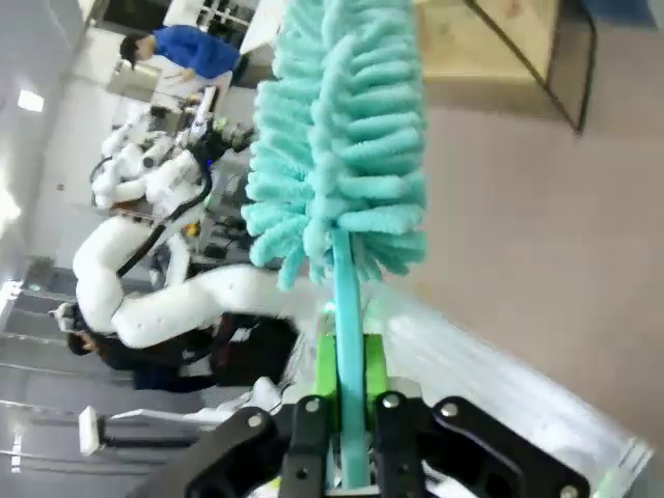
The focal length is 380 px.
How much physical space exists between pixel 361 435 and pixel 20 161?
197.15 inches

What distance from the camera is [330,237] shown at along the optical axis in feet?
0.435

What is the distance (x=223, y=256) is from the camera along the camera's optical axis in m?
2.494

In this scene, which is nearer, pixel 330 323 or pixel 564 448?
pixel 564 448

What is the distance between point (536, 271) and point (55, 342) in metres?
4.684

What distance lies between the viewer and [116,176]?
1799 mm

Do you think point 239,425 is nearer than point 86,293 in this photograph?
Yes

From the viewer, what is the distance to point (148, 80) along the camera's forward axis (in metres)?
4.927

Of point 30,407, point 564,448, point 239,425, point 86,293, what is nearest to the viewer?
point 239,425

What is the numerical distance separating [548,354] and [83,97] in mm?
6219

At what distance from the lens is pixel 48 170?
14.484 feet

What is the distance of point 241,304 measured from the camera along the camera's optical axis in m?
0.829

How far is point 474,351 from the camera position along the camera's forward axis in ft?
2.436

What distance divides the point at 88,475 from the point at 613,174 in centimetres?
357.0

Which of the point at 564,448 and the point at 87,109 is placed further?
the point at 87,109

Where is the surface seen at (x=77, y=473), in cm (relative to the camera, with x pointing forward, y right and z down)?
(218.0, -210.4, 178.4)

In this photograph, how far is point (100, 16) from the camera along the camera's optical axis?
406.1 centimetres

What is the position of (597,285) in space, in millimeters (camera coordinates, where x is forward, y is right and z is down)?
(444, 380, 42)

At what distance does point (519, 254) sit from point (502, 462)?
0.545m

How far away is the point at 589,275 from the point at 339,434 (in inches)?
19.90

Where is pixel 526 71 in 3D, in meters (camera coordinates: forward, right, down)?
(0.405, 0.255, -0.245)

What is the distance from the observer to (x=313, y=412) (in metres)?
0.101

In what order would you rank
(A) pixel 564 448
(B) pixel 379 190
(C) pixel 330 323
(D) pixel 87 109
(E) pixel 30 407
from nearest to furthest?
(B) pixel 379 190, (A) pixel 564 448, (C) pixel 330 323, (E) pixel 30 407, (D) pixel 87 109
